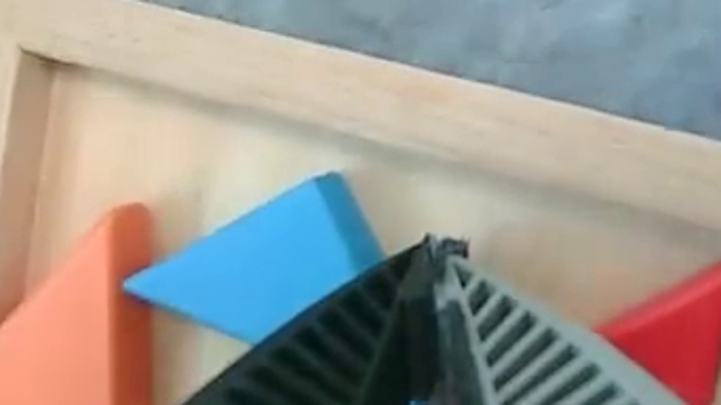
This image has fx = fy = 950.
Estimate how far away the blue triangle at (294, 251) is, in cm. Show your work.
Real size ≈ 3.3 cm
Endpoints: (183, 315), (361, 213)
Apparent size = √((361 - 183)² + (315 - 213)²) = 205 px
Distance = focal length × real size / apparent size = 950 × 3.3 / 205 = 15.3 cm
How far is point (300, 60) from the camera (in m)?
0.15
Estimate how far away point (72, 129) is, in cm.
16.8
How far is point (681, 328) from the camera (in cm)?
12.9
